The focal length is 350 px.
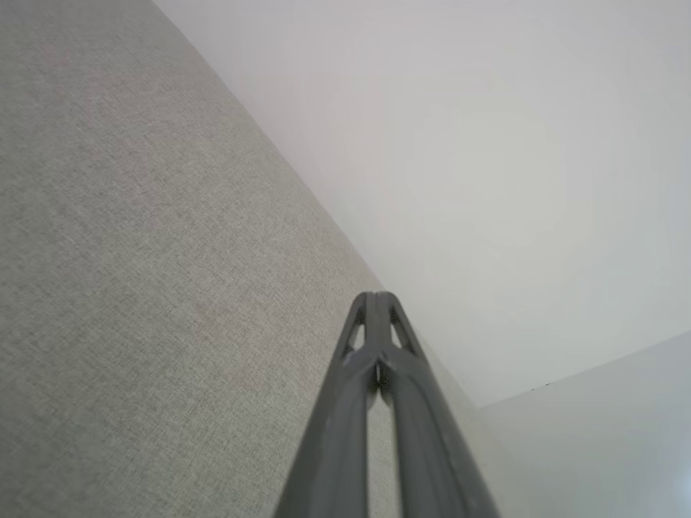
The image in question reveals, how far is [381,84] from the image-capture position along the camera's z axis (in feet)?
1.81

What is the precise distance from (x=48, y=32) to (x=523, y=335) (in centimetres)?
85.6

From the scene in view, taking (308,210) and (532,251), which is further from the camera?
(532,251)

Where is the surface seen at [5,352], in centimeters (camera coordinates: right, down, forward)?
(-13.7, 3.8, 14.9)

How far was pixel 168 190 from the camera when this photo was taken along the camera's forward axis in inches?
10.13

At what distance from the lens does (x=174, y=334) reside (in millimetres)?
207

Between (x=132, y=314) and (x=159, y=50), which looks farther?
(x=159, y=50)

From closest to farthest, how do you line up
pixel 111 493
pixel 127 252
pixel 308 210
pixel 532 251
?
pixel 111 493 → pixel 127 252 → pixel 308 210 → pixel 532 251

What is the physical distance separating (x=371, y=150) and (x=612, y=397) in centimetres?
84.1

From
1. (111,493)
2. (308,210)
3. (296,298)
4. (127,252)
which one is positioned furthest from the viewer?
(308,210)

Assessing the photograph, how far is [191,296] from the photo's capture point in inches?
8.94

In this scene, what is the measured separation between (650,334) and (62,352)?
0.96 meters

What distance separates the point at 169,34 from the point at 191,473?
1.387 feet

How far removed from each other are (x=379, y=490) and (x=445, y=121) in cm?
51.3

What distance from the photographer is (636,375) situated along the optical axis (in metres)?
0.78

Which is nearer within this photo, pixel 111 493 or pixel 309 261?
pixel 111 493

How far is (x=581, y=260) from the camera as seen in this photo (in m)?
0.64

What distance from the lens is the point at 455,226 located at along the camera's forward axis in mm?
654

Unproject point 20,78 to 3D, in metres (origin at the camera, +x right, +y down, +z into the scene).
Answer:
(-0.193, -0.107, 0.213)

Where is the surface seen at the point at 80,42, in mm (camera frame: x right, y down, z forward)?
(-199, -163, 269)

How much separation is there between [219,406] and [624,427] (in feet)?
3.51

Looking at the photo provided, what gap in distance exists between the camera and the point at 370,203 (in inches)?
25.92

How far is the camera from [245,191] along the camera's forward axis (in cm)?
33.0
